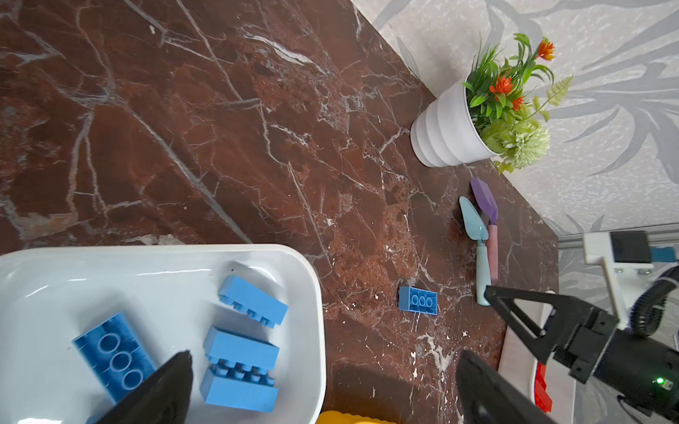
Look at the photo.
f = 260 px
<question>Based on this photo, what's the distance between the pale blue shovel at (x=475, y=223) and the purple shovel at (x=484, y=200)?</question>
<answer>7.1 cm</answer>
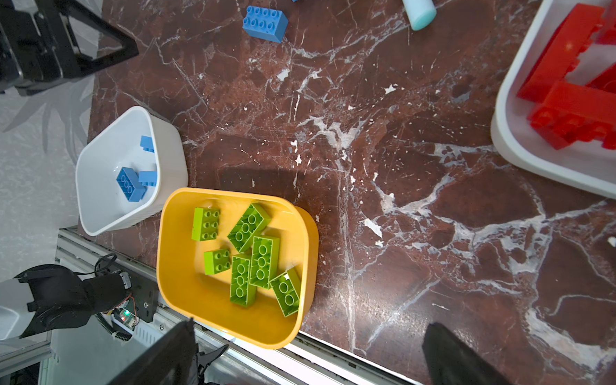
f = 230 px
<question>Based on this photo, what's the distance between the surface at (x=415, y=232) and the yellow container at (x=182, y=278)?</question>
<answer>34.9 cm</answer>
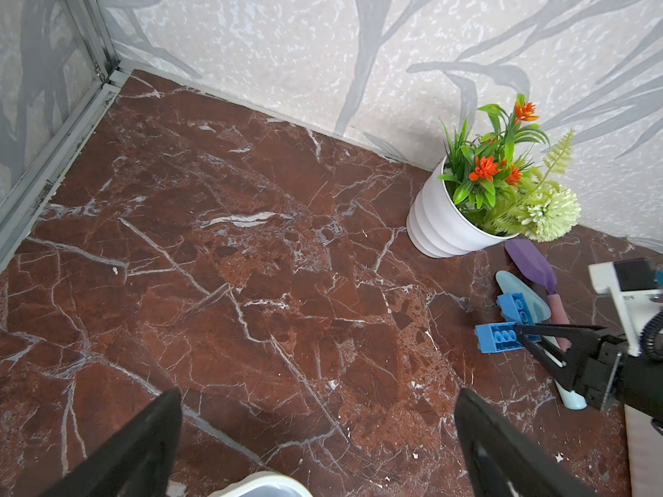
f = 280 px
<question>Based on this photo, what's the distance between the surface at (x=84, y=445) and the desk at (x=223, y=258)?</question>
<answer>20.9 cm</answer>
